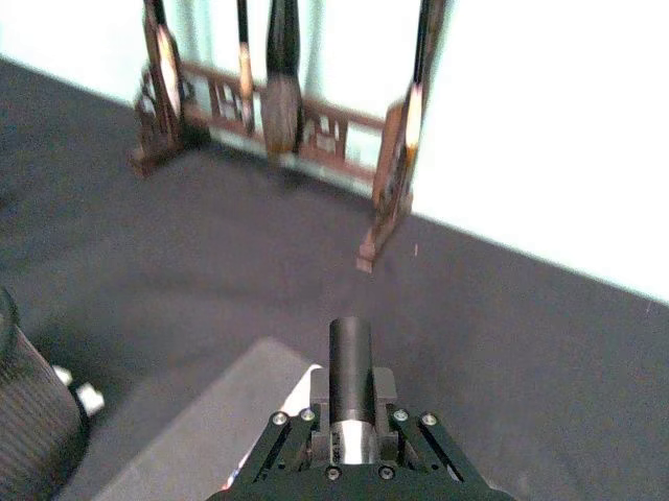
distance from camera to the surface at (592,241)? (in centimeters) 33.3cm
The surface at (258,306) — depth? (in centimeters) 30.4cm
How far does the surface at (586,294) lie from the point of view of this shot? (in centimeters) 33.2cm
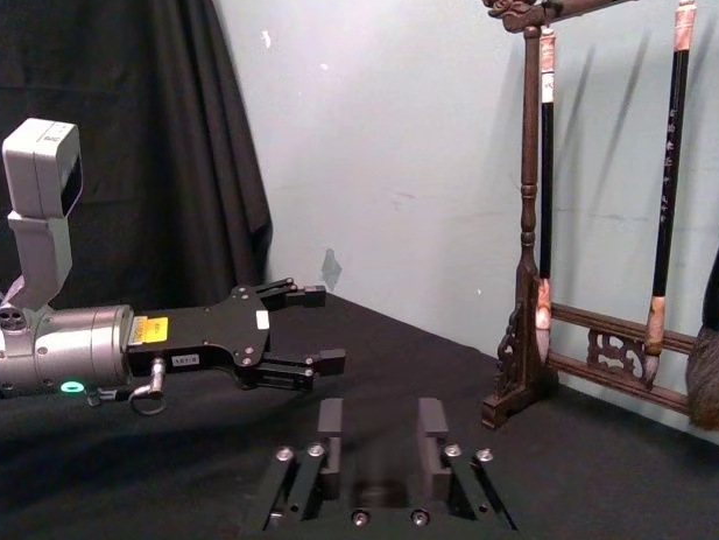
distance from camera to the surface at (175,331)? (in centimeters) 31.8cm
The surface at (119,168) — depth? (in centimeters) 82.5cm
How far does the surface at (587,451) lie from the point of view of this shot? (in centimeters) 36.3cm
